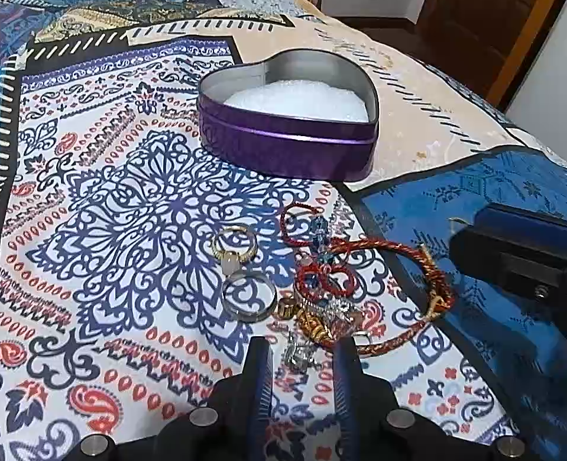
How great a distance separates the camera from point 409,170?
0.618 ft

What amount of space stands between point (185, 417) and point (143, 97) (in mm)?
200

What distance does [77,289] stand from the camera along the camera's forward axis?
0.406ft

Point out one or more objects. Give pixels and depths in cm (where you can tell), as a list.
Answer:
- purple heart-shaped tin [289, 128]: 16.3 cm
- silver charm [299, 353]: 12.5 cm
- gold ring [234, 239]
- silver ring [249, 295]

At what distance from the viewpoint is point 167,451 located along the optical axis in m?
0.061

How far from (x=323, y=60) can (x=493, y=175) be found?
12.8 centimetres

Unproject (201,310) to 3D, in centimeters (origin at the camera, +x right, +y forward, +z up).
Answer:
(-3.0, 13.0, -2.9)

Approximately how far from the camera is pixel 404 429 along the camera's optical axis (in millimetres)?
67

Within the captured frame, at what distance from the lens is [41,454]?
0.069 meters

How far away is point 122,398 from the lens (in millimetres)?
90

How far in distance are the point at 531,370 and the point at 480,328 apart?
1.21 inches

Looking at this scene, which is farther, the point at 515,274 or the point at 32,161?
the point at 32,161

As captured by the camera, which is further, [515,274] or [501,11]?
[501,11]

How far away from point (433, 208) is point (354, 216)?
0.041 m

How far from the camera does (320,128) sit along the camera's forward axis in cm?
16.1

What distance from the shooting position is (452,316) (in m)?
0.135

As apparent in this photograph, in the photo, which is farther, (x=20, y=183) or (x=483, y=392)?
(x=20, y=183)

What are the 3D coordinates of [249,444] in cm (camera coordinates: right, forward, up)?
(-0.8, 6.9, -4.6)
